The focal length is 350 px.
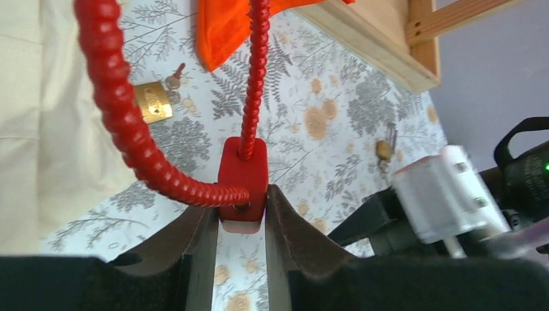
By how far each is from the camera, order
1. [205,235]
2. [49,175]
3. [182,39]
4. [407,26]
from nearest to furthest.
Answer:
1. [205,235]
2. [49,175]
3. [182,39]
4. [407,26]

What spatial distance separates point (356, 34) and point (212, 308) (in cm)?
42.1

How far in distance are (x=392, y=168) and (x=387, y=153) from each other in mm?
30

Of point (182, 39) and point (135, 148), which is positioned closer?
point (135, 148)

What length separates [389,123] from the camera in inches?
24.46

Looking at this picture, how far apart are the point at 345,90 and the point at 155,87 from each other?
1.043ft

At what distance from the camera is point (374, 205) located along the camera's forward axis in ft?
0.810

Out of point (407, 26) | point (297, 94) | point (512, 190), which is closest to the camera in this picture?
point (512, 190)

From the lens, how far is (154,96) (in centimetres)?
31.8

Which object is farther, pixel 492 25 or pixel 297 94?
pixel 492 25

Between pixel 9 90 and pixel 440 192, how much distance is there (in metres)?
0.264

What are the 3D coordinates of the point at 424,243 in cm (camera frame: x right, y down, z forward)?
(8.9, 5.2, 21.9)

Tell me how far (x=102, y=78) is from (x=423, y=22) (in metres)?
0.749

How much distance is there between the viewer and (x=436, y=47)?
0.672 meters

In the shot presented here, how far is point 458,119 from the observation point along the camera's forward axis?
2.635 feet

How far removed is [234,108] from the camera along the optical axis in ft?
1.300

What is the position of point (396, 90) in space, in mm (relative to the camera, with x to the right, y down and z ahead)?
(219, -119, 654)

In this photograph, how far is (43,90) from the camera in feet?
0.759

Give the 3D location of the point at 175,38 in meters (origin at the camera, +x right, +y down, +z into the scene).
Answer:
(-0.103, -0.122, 0.357)

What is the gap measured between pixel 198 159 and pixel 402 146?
41.2 centimetres

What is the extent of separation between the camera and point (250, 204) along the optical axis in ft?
0.425

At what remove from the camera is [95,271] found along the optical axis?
32 mm
